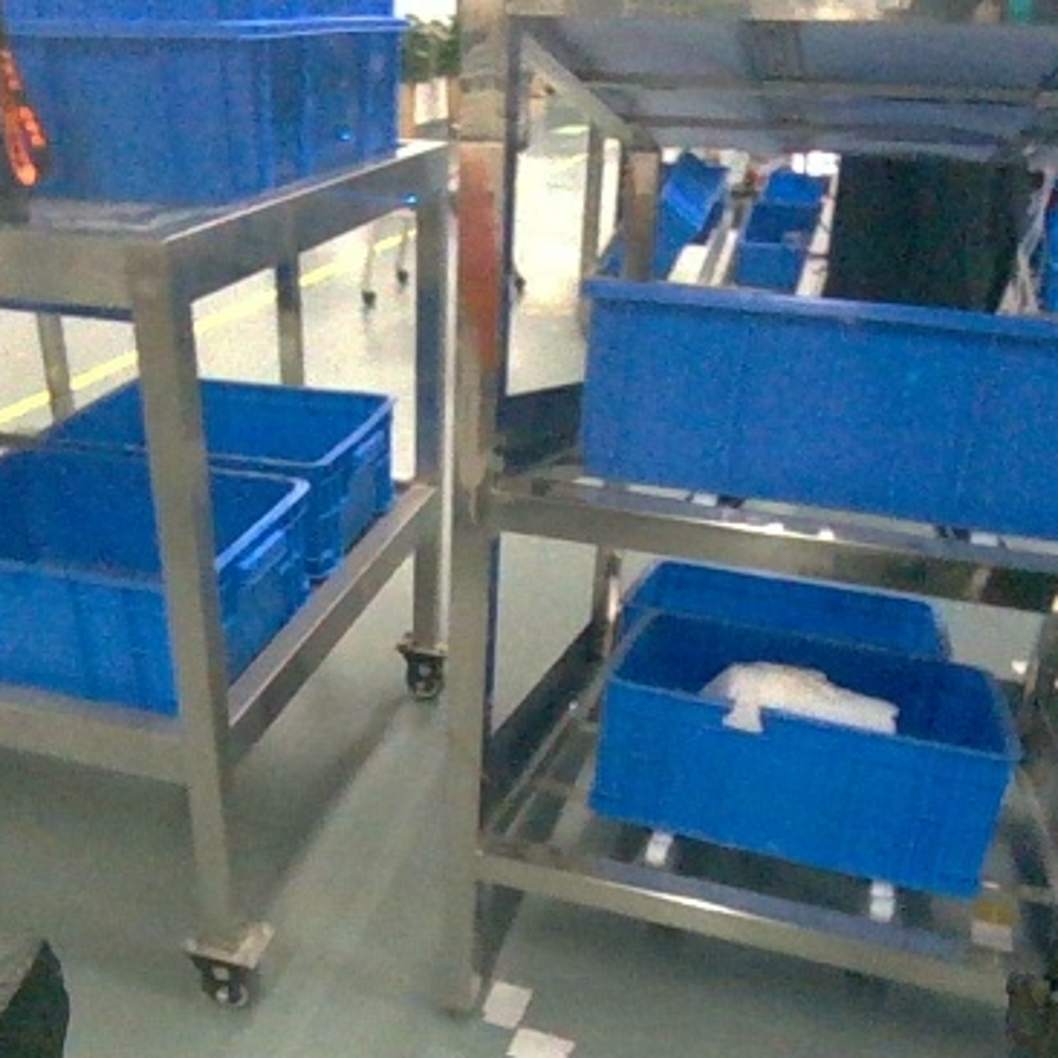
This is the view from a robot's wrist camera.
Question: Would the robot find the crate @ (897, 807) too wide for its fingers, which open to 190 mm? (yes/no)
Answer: yes

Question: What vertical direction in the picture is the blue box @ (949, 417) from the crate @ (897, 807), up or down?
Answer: up

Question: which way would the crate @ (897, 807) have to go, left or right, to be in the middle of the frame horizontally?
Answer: left

